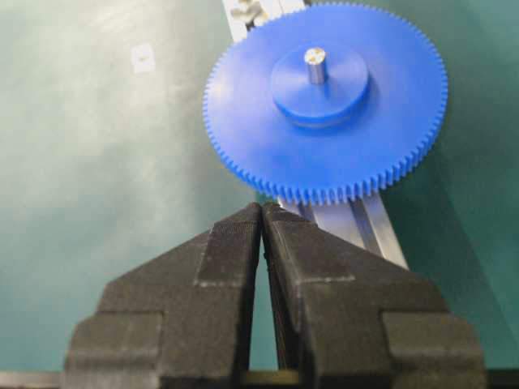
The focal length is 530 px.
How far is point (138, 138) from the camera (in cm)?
39.9
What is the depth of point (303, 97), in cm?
29.4
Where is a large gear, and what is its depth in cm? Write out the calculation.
Pixel: (334, 141)
Endpoints: (211, 142), (444, 67)
Size in the image = √((444 − 211)² + (142 − 67)²) = 245 px
Physical size ≈ 13.7 cm
Distance = focal length × physical size / size in the image = 530 × 13.7 / 245 = 29.6 cm
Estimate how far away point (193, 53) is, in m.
0.429
